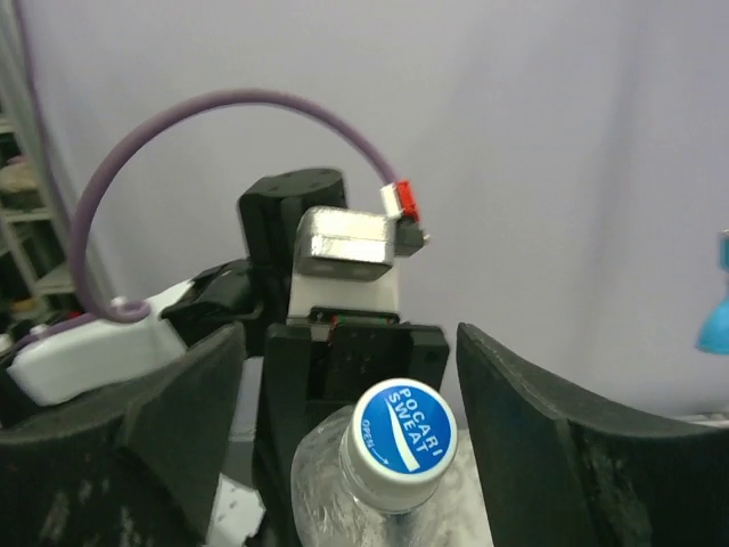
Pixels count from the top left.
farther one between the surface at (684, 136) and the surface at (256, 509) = The surface at (684, 136)
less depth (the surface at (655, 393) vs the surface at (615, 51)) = The surface at (615, 51)
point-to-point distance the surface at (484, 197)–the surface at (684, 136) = 27 cm
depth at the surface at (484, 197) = 61 cm
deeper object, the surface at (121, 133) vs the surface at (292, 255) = The surface at (121, 133)
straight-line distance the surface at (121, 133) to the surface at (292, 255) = 42 cm
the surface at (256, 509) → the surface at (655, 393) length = 70 cm
